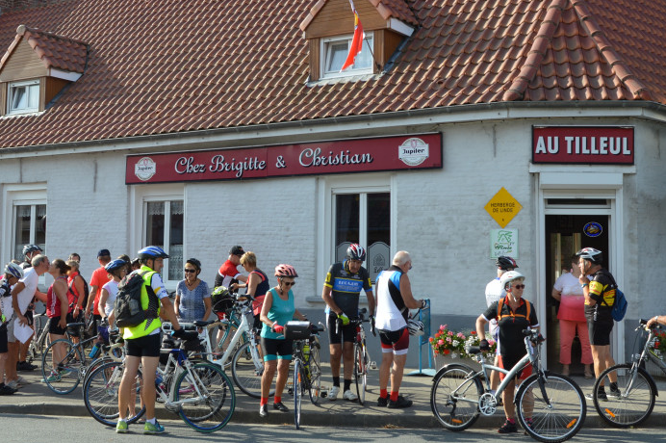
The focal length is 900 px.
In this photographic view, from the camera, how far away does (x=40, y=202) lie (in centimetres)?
1792

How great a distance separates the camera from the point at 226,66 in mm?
16672

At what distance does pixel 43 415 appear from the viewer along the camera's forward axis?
11045mm

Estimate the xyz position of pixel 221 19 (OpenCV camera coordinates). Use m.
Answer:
(-2.28, -4.13, 18.26)

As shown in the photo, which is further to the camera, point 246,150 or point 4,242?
point 4,242

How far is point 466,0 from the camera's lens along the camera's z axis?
581 inches

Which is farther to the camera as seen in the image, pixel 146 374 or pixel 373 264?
pixel 373 264

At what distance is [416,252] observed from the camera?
13259mm

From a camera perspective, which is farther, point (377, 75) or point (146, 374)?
point (377, 75)

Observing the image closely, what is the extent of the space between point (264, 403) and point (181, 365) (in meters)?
1.10

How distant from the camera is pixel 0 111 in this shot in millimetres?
19320

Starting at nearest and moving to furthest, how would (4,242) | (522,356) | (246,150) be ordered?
(522,356), (246,150), (4,242)

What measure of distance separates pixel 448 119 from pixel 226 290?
12.9 ft

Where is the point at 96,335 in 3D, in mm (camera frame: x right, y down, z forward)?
(-3300, 1587, 12724)

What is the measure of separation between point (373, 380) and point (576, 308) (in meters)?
2.95

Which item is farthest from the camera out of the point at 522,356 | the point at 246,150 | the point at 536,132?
the point at 246,150

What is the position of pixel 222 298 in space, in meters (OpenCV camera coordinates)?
(-1.54, 1.06, 12.65)

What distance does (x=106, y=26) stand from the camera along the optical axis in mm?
20482

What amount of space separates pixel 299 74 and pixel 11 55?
7471 millimetres

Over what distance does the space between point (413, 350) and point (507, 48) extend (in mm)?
4729

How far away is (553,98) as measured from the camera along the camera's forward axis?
1208cm

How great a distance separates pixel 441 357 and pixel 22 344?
20.3 ft

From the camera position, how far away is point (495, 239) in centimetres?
1255
